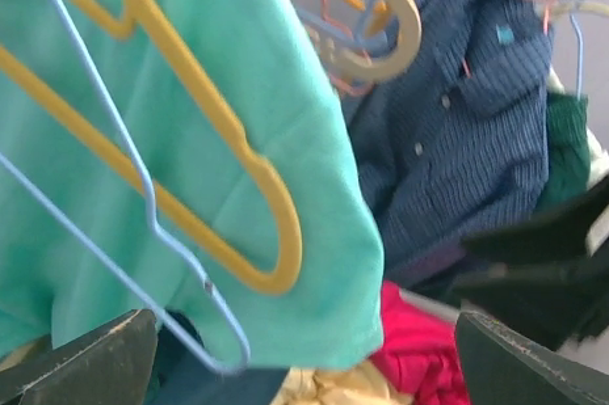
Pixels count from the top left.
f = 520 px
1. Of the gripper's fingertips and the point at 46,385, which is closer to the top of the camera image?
the gripper's fingertips
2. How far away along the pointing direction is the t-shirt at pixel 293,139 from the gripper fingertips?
11.1 cm
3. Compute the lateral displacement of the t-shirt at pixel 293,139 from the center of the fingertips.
left: 0.7 cm
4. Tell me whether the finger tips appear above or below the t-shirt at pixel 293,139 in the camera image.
below
